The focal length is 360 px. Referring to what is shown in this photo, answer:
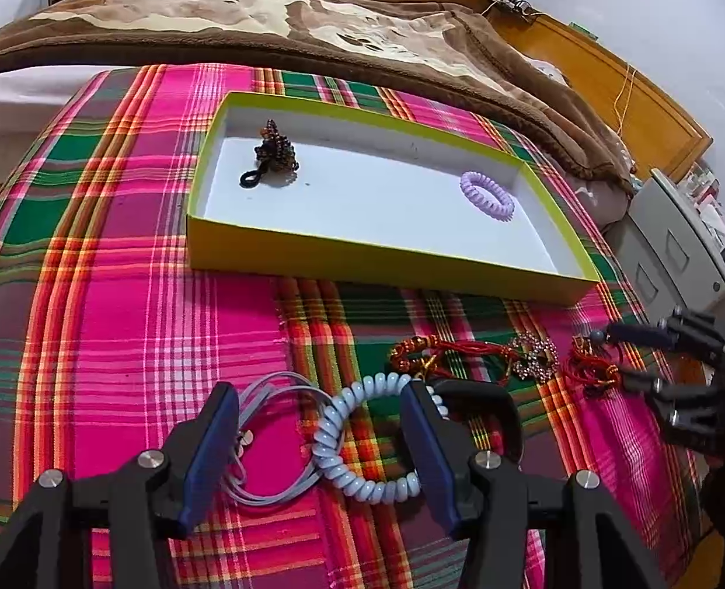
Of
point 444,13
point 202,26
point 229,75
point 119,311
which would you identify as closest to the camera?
point 119,311

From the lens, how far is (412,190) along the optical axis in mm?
262

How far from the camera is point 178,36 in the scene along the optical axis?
1.199 ft

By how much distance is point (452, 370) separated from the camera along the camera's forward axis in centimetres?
18.2

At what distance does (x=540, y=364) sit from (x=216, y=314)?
0.18m

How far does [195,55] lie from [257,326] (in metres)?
0.45

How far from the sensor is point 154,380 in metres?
0.12

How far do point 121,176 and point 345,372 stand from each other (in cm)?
18.2

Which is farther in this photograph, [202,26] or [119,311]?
[202,26]

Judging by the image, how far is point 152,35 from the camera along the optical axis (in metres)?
0.35

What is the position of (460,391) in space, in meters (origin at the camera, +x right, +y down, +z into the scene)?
(0.045, 0.044, 0.155)

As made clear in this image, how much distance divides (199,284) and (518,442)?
0.17 metres

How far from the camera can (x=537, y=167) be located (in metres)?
0.40

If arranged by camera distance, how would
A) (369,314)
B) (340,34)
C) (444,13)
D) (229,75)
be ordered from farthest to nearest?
(444,13) > (340,34) > (229,75) > (369,314)

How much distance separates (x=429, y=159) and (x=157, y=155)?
22.0 cm

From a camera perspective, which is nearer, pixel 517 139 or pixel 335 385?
pixel 335 385

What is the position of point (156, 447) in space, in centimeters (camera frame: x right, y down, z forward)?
(-7.7, 5.9, 11.1)

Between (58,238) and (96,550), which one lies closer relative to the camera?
(96,550)

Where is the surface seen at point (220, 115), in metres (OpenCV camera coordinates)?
(-0.092, -0.121, 0.206)

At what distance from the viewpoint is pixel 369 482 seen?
0.400 ft

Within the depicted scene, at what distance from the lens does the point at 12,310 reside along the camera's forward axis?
4.31 inches

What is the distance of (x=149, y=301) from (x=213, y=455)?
9.4 centimetres

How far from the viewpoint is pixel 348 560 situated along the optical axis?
111 millimetres
